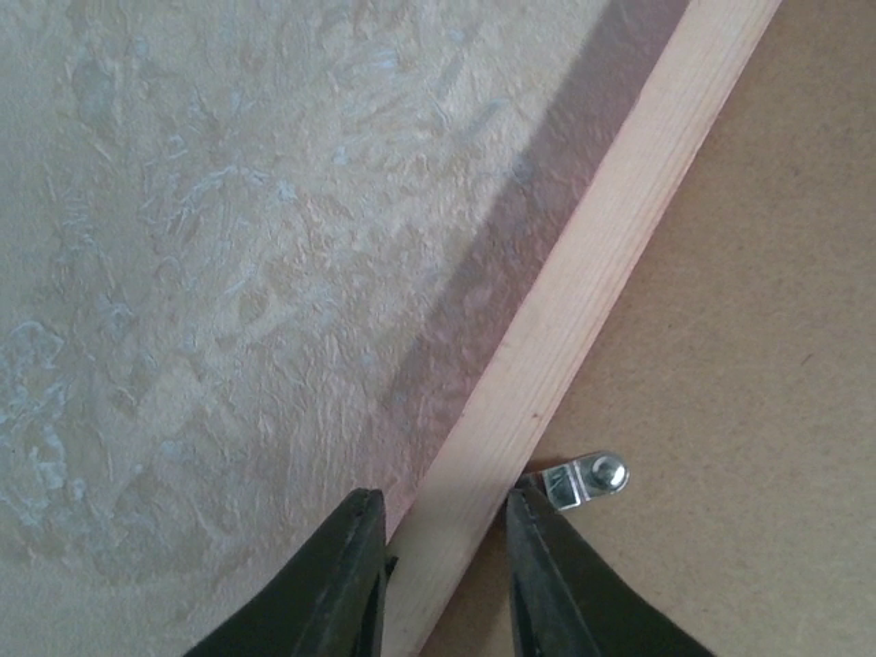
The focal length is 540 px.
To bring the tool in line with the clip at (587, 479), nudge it right.
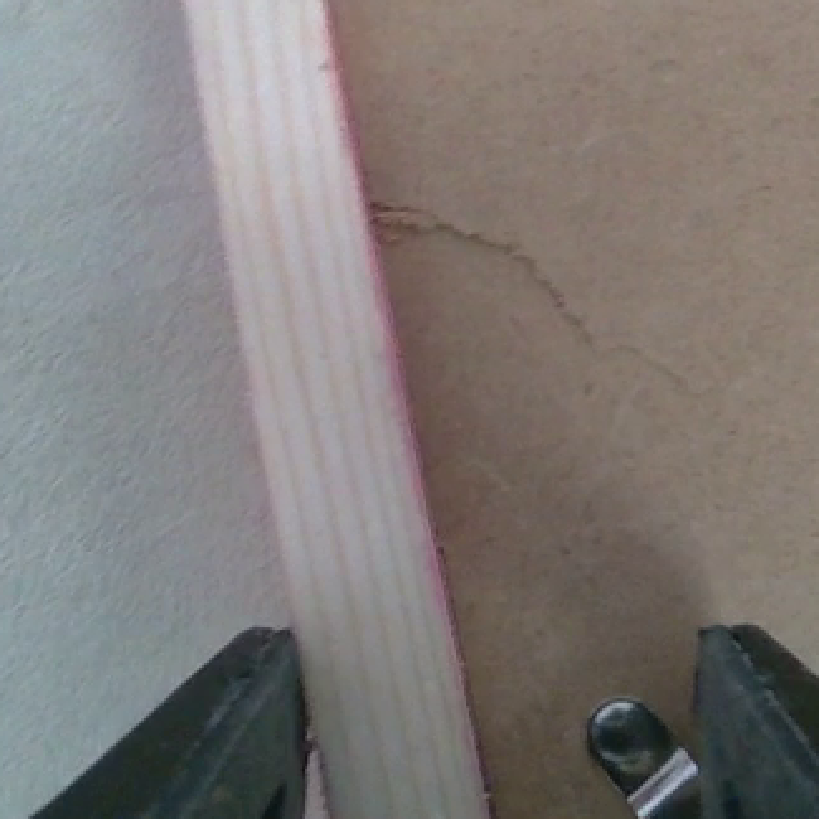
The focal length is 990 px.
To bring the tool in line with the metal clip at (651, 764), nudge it right.
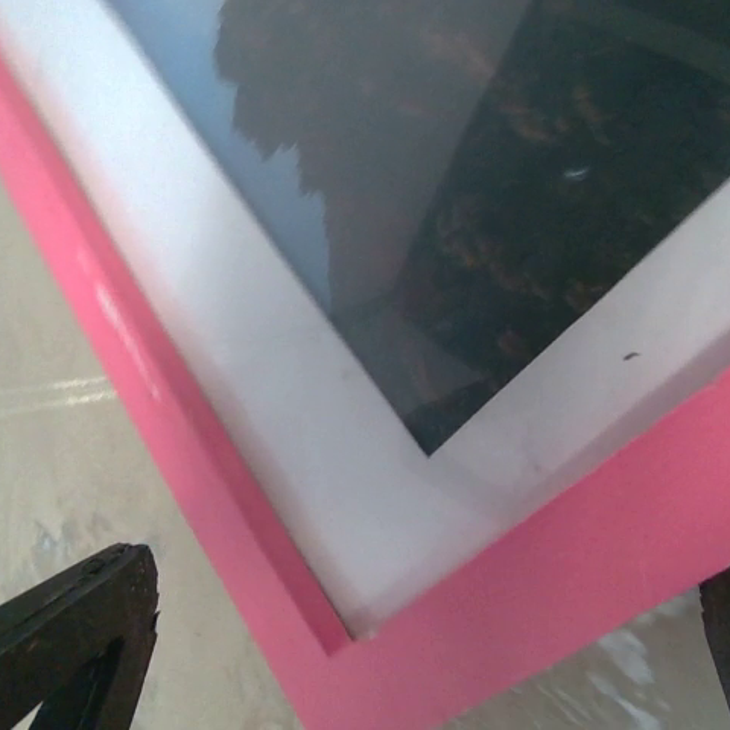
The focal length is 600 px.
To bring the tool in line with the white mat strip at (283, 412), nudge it left.
